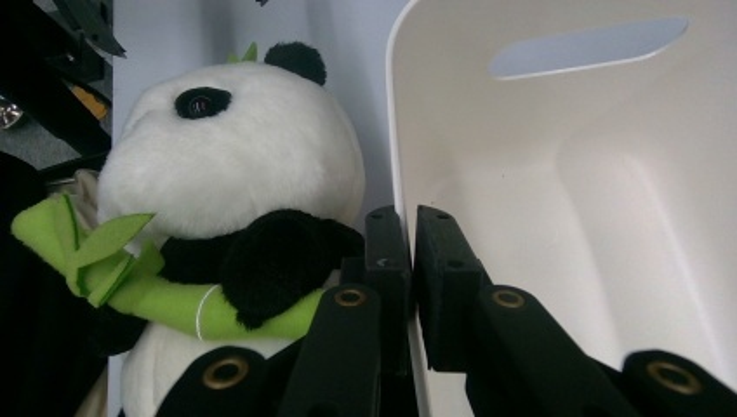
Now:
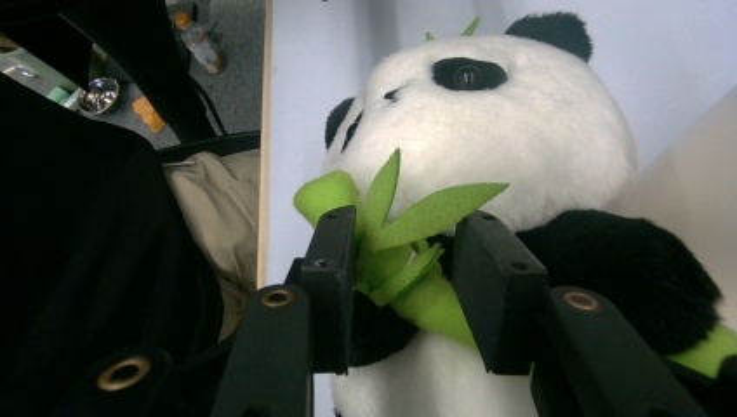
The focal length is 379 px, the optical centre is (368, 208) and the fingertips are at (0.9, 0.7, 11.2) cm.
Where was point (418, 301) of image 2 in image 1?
[127, 299]
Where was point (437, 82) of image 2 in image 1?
[175, 111]
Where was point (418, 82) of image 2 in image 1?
[154, 113]
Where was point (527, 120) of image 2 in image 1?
[228, 142]
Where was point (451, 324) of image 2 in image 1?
[157, 311]
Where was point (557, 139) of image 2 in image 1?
[252, 156]
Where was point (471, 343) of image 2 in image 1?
[174, 323]
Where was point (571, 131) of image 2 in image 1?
[266, 148]
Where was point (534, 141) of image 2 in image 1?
[232, 159]
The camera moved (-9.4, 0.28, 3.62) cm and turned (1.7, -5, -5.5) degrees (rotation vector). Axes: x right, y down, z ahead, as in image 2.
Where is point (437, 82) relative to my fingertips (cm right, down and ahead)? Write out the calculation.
In image 1: (175, 111)
Lens distortion: small
With the camera's turn undone = (175, 111) rotated by (-1.7, 5, 5.5) degrees = (225, 111)
Disparity in x = 225 - 437 = -212 px
Pixels from centre = 225 - 368 = -143 px
Depth = (focal length * move right - pixels from centre * move ahead) / disparity = (379 * (-9.4) - (-143) * 3.62) / (-212) = (-3562.6 - (-517.66)) / (-212) = -3044.94 / (-212) = 14.4 cm
Right of the camera = (x - centre x) * depth / focal length = (437 - 368) * 14.4 / 379 = 2.6 cm
Down from the camera = (y - centre y) * depth / focal length = (82 - 208) * 14.4 / 379 = -4.8 cm
Offset = (right, down, depth) - fingertips = (2.6, -4.8, 14.4) - (0.9, 0.7, 11.2) = (1.7, -5.5, 3.2) cm
Between the fingers? no
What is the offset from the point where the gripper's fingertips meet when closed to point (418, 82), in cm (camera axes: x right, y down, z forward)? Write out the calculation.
In image 1: (154, 113)
Lens distortion: small
With the camera's turn undone = (154, 113) rotated by (-1.7, 5, 5.5) degrees = (206, 111)
Disparity in x = 206 - 418 = -212 px
Pixels from centre = 206 - 368 = -162 px
Depth = (focal length * move right - pixels from centre * move ahead) / disparity = (379 * (-9.4) - (-162) * 3.62) / (-212) = (-3562.6 - (-586.44)) / (-212) = -2976.16 / (-212) = 14.0 cm
Right of the camera = (x - centre x) * depth / focal length = (418 - 368) * 14.0 / 379 = 1.8 cm
Down from the camera = (y - centre y) * depth / focal length = (82 - 208) * 14.0 / 379 = -4.7 cm
Offset = (right, down, depth) - fingertips = (1.8, -4.7, 14.0) - (0.9, 0.7, 11.2) = (0.9, -5.4, 2.8) cm
Between the fingers? no
